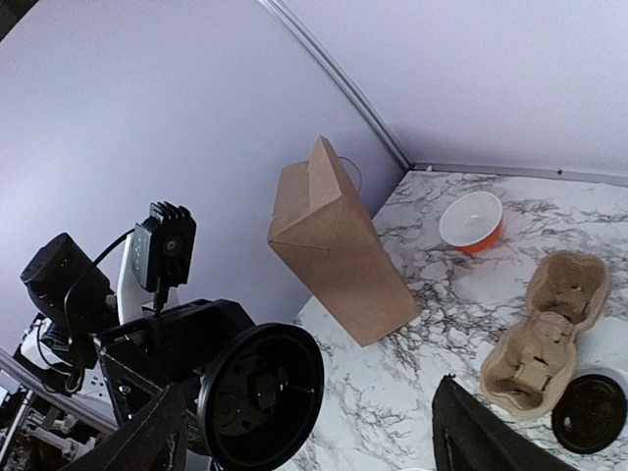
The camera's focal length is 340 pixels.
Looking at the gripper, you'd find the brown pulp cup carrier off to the right in this shot.
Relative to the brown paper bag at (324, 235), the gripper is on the left.
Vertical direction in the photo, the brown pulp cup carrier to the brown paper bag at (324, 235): up.
